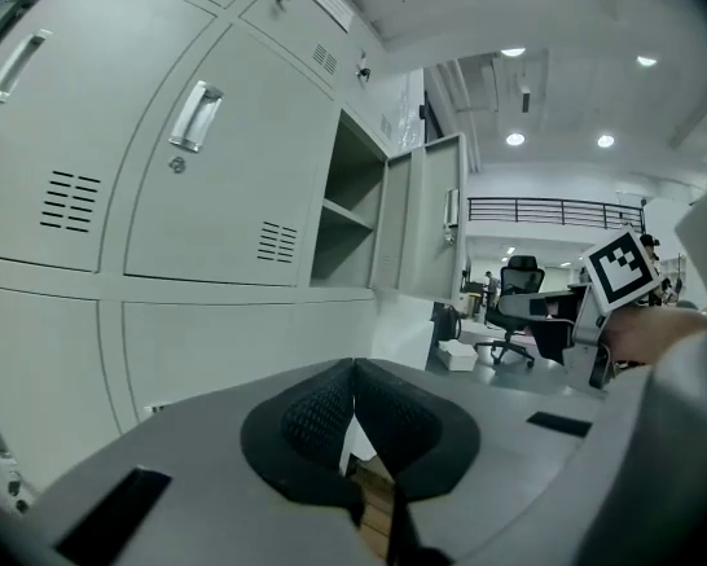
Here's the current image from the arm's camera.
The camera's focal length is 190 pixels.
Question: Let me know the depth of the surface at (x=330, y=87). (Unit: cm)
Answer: 32.0 centimetres.

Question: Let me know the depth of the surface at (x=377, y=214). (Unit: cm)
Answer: 63.0 centimetres.

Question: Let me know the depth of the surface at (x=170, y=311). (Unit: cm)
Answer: 19.6 centimetres.

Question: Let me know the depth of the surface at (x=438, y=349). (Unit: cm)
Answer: 175.8 centimetres.

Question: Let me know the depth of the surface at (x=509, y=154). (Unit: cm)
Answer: 447.7 centimetres.

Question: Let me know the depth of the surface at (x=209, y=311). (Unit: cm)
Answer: 23.9 centimetres.

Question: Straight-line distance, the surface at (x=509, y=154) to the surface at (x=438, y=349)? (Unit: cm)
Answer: 679.3 centimetres.

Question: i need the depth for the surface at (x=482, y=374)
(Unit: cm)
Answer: 150.8 centimetres.

